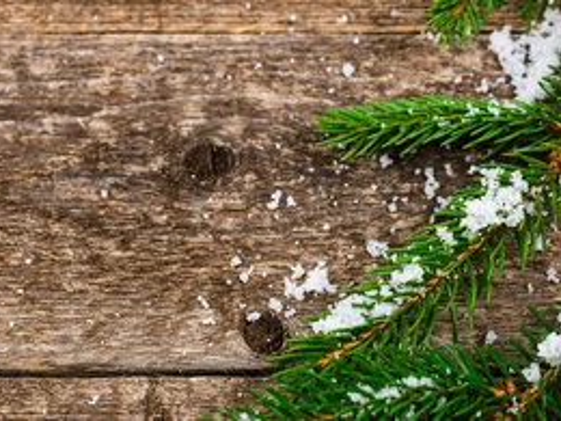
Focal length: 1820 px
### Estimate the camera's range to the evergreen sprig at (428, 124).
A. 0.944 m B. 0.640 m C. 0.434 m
B

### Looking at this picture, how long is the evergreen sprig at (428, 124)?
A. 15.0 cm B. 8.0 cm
B

